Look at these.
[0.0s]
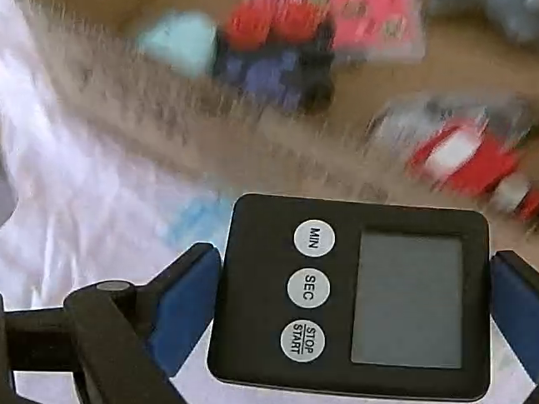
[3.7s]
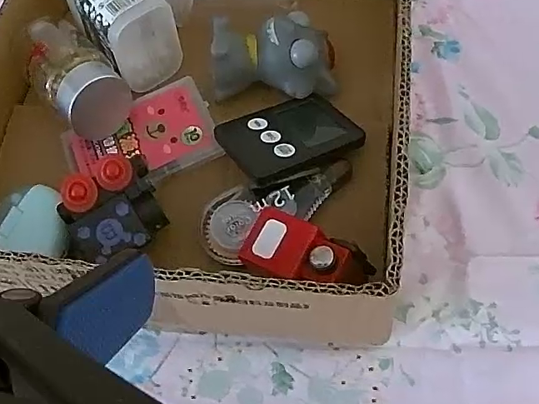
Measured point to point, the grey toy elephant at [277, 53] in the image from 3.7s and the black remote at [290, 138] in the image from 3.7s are 52 millimetres apart.
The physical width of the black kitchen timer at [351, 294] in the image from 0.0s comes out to 53 millimetres.
